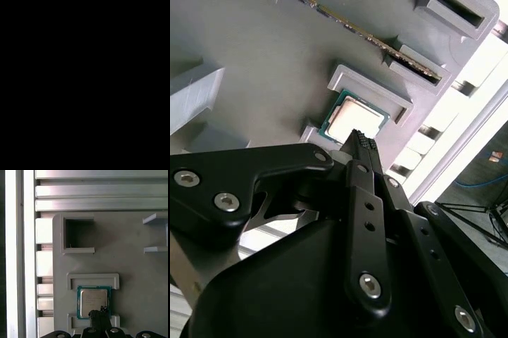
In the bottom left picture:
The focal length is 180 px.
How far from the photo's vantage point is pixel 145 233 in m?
0.22

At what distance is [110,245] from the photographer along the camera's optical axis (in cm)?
21.7

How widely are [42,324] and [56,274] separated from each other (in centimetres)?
6.4

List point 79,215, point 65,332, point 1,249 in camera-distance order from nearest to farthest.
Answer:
1. point 65,332
2. point 79,215
3. point 1,249

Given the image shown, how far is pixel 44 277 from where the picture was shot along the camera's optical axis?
0.23 m

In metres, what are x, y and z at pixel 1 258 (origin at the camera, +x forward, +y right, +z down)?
(1.085, -0.487, 0.025)

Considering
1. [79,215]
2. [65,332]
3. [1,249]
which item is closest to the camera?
[65,332]

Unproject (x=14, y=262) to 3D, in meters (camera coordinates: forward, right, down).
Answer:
(0.224, -0.085, 0.010)

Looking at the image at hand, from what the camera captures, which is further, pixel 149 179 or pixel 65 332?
pixel 149 179

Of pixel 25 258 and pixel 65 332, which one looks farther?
pixel 25 258

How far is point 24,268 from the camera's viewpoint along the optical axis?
0.744 ft

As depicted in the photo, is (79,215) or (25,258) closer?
(79,215)

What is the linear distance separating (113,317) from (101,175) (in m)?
0.17

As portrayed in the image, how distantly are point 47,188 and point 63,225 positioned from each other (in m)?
0.07

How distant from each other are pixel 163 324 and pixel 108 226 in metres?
0.13

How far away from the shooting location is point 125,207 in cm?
22.1

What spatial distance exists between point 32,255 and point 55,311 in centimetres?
7.2

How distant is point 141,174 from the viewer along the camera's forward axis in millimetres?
221

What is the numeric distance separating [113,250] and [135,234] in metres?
0.03

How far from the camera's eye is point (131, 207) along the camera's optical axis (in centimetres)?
22.1

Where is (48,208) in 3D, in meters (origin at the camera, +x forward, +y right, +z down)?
(0.223, -0.043, -0.056)

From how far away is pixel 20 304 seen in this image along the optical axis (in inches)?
8.92

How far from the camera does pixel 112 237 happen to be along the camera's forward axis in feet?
0.71
